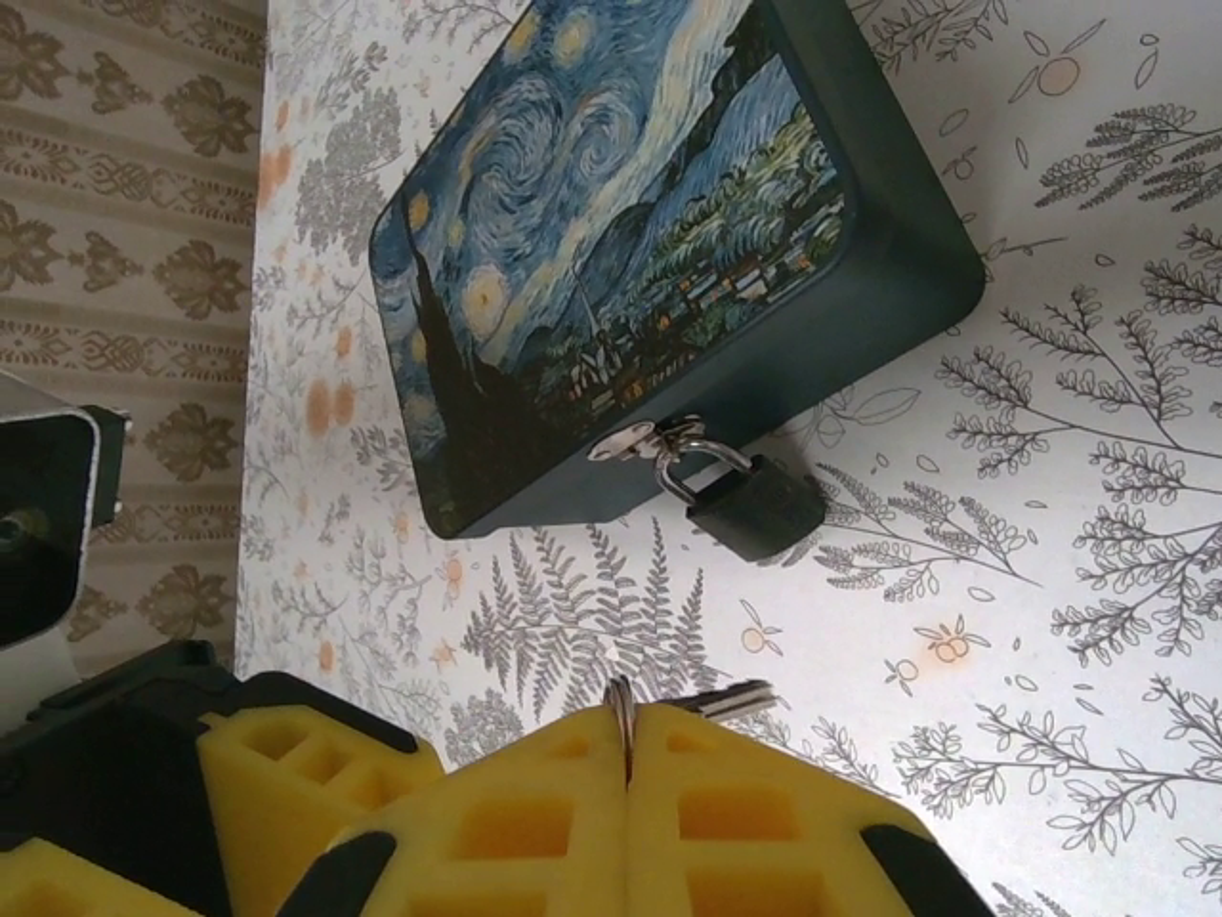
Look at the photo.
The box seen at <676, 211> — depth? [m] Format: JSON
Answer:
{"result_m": 0.173}
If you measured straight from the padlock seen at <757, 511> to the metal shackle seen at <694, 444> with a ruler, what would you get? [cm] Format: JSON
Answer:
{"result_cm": 2.8}
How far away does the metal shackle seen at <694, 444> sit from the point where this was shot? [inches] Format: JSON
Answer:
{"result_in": 8.3}
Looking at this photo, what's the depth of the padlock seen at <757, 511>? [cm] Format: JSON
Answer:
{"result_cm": 21.8}
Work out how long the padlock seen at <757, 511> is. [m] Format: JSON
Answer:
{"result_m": 0.051}
